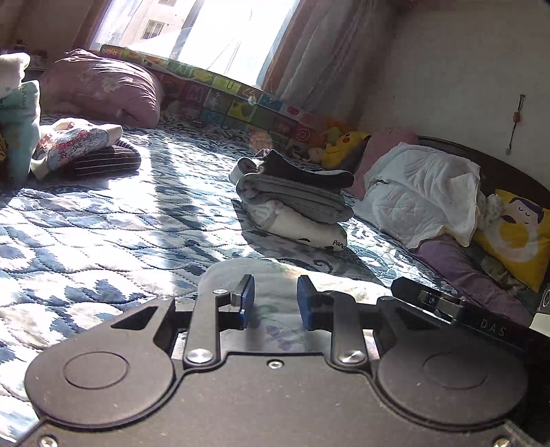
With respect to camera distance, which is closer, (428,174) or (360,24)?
(428,174)

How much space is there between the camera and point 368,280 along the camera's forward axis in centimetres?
45.7

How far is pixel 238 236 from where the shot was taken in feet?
1.39

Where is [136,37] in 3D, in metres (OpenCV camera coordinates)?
(-0.896, -1.184, 1.143)

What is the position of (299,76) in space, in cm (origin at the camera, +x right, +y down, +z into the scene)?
(16.5, -102.7, 159.9)

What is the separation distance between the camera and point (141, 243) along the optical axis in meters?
0.29

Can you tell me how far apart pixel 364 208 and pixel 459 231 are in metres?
0.44

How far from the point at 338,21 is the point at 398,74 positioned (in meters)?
0.61

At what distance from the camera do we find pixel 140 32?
113.2 centimetres

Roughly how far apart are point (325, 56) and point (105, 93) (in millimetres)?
1470

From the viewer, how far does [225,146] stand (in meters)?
1.35

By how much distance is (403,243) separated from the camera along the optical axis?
2.736ft

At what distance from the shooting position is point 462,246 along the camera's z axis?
72.2 centimetres

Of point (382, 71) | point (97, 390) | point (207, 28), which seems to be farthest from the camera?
point (382, 71)

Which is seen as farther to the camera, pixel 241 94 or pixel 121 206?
pixel 241 94

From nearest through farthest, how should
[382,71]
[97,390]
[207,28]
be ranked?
1. [97,390]
2. [207,28]
3. [382,71]

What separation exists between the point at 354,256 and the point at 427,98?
1.42m

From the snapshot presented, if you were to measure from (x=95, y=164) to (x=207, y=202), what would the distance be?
0.24 m

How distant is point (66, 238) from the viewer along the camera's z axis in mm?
219

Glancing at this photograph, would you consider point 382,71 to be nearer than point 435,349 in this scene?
No

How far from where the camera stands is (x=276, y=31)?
1.50 meters

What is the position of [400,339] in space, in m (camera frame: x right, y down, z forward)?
(0.037, 0.035, 0.064)

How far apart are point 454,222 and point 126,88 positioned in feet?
4.76
